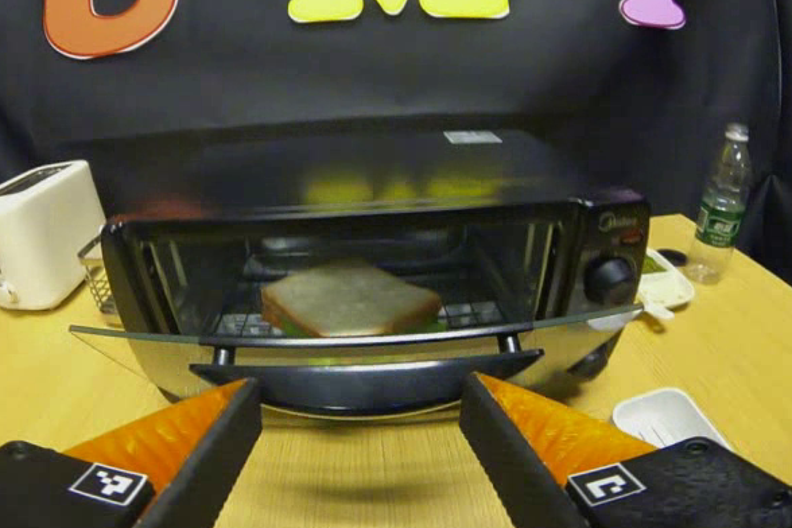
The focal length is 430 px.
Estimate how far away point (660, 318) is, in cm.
33.1
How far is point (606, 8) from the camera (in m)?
0.54
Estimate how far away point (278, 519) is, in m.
0.20
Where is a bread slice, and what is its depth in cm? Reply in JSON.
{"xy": [348, 299], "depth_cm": 30.1}
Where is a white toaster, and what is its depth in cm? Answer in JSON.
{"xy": [34, 233], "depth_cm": 37.1}
